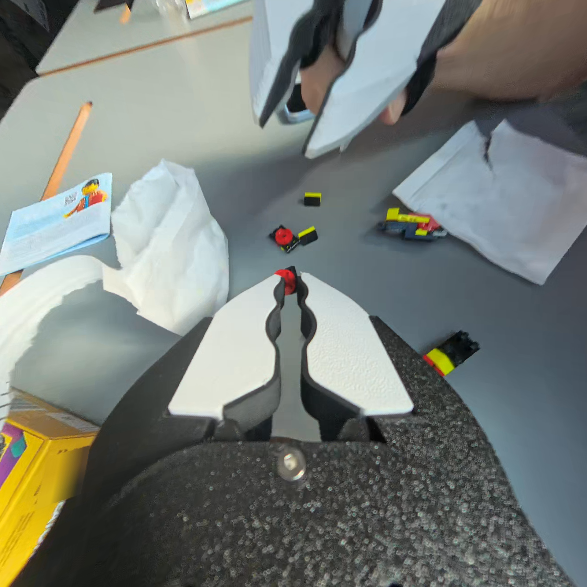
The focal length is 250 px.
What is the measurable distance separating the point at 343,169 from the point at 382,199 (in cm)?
5.7

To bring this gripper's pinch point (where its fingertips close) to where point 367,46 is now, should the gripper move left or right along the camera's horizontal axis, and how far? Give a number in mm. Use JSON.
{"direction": "right", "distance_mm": 29}

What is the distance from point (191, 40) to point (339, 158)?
17.34 inches

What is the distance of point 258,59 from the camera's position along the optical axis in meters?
0.097

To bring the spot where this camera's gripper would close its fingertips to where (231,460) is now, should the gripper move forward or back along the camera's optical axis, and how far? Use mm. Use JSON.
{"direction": "back", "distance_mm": 94}

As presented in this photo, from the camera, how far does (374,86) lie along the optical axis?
0.098 meters

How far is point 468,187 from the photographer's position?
0.702 ft

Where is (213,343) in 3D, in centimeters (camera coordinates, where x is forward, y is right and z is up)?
(8.4, -2.7, -1.7)

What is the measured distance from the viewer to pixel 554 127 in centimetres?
24.4

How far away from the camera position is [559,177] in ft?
0.688

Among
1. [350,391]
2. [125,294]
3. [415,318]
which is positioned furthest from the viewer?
[415,318]

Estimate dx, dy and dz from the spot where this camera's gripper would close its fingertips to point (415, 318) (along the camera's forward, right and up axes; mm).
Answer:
(41, 92, -27)

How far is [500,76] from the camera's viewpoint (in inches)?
9.05

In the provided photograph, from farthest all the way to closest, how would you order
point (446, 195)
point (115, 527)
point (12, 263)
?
point (12, 263) → point (446, 195) → point (115, 527)

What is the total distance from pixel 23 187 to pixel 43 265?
162 millimetres

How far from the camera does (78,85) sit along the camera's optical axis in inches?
17.50

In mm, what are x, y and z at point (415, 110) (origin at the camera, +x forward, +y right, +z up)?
(283, 140, 211)

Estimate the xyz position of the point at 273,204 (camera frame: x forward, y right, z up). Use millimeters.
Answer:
(255, -20, 92)

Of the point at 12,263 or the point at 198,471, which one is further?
the point at 12,263

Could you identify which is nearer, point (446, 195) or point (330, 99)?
point (330, 99)

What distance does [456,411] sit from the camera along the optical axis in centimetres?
6.3

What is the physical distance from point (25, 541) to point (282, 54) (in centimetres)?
27.0

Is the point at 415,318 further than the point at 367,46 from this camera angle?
Yes

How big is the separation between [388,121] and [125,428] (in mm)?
181

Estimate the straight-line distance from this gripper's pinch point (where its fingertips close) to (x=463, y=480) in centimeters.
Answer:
11.1

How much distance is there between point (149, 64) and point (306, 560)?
0.654 m

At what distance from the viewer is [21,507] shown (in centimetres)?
12.8
